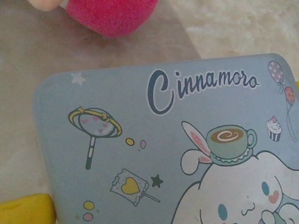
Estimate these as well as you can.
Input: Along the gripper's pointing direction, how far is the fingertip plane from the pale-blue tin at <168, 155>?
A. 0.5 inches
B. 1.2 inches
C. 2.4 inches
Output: B
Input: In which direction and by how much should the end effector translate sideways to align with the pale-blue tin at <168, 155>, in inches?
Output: Left: 0.2 inches.
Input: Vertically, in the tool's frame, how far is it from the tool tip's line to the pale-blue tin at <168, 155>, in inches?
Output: Up: 0.2 inches.
